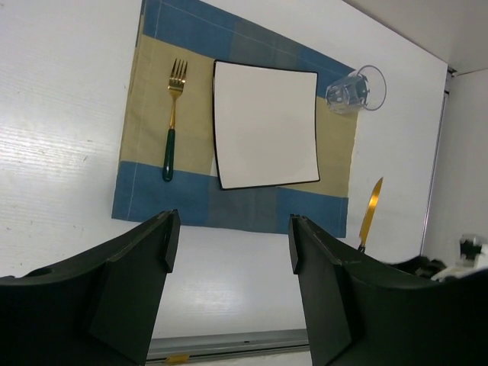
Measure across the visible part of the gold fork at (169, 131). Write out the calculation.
Actual size ~ 19.0 cm
Edge pixels: (163, 179), (179, 60)
Apparent size = sqrt((179 - 163)**2 + (179 - 60)**2) = 120 px
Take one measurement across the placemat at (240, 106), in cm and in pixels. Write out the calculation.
Actual size ~ 36.7 cm
Edge pixels: (228, 228), (249, 21)
Apparent size = sqrt((249 - 228)**2 + (228 - 21)**2) = 208 px
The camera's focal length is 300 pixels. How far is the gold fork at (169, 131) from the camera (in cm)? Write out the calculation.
Depth = focal length * actual size / apparent size = 300 * 19.0 / 120 = 47.5 cm
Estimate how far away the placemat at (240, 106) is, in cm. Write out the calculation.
Depth = focal length * actual size / apparent size = 300 * 36.7 / 208 = 52.9 cm
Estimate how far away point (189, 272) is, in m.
0.51
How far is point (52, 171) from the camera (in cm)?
41.0
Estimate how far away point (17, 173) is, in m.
0.39
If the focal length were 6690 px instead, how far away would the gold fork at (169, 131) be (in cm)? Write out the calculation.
Depth = focal length * actual size / apparent size = 6690 * 19.0 / 120 = 1059.2 cm
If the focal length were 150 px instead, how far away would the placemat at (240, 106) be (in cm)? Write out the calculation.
Depth = focal length * actual size / apparent size = 150 * 36.7 / 208 = 26.5 cm
